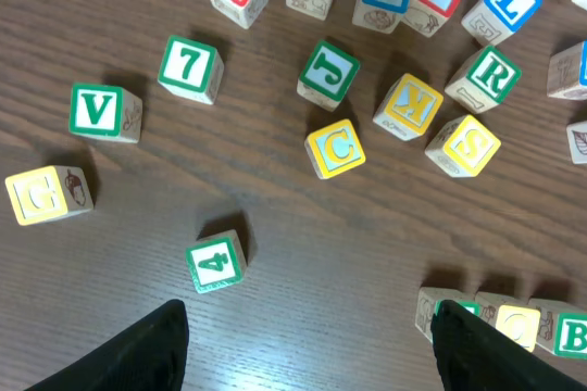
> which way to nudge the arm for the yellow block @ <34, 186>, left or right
left
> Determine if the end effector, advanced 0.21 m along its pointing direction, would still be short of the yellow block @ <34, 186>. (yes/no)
No
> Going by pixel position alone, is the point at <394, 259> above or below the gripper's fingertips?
Above
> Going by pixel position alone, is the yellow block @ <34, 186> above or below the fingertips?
Above
